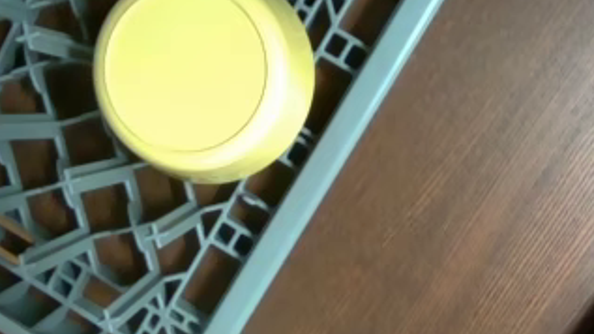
Q: Camera-to-spot at (368, 216) range in inches? Tell me briefly.
A: Roughly 15.2 inches from the viewpoint.
Q: what is distance of the spot at (349, 263) to the camera
In inches, please. Tell me briefly.
A: Looks like 15.4 inches.
Q: Distance of the spot at (306, 147) from the lens in inches? Tell me briefly.
A: 14.6 inches or so.
Q: distance camera the spot at (199, 45)
In inches, please. Answer in a sentence.
A: The spot at (199, 45) sits about 11.6 inches away.
Q: what is distance of the spot at (282, 92) to the camera
In inches, please. Answer in a sentence.
A: The camera is 11.7 inches from the spot at (282, 92).
